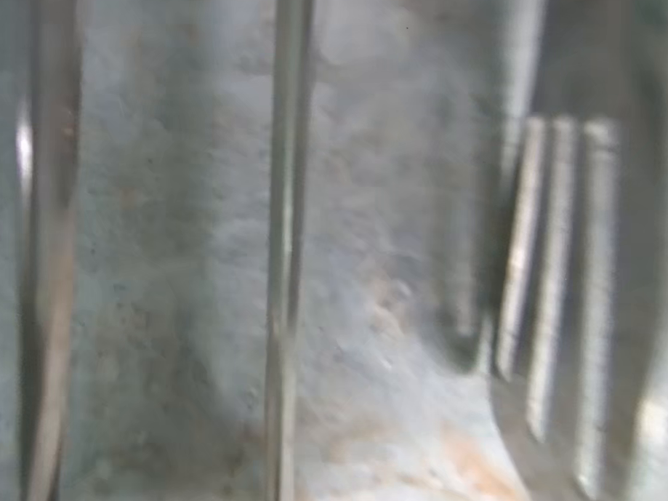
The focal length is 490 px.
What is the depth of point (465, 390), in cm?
10.2
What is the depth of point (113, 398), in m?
0.098
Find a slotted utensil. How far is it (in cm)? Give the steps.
Pixel: (599, 263)
Edges: (514, 189), (664, 205)
Size in pixels = √((664 − 514)² + (205 − 189)²) = 151 px
Physical size ≈ 2.9 cm
Depth = focal length × physical size / size in pixels = 490 × 2.9 / 151 = 9.4 cm
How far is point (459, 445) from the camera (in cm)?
10.6
